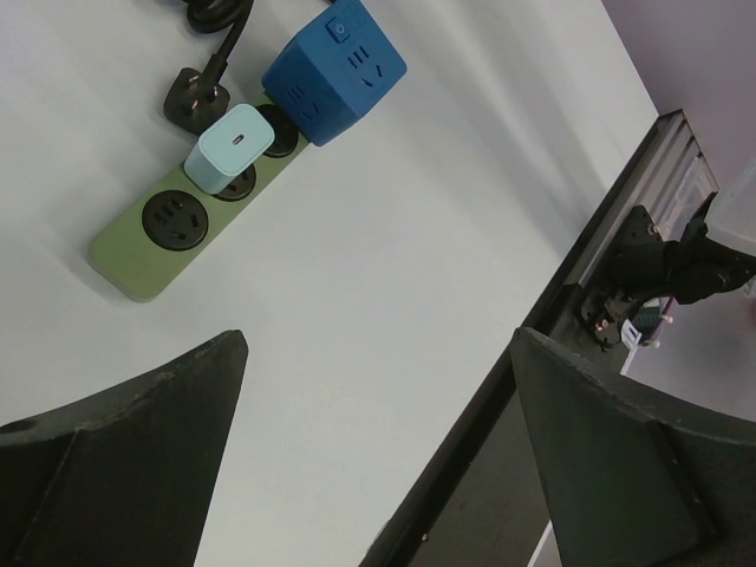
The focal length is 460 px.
- Viewed in portrait after a clockwise quarter-turn, does the light blue charger lie toward the bottom or top?
- Top.
- From the camera's angle, does the green power strip head right if it's pushed away from the blue cube plug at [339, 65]?
- No.
- Taking error as where the robot ended minus where it should be, in image x increasing rightward: if it should be at the green power strip but ended at the blue cube plug, is the error positive or negative?
- Positive.
- Scrolling through this picture from its upper end, which of the green power strip or the light blue charger do you come across first?
- The light blue charger.
- Would the NumPy slice img[:, img.shape[1] // 2:] include the light blue charger?
- No.
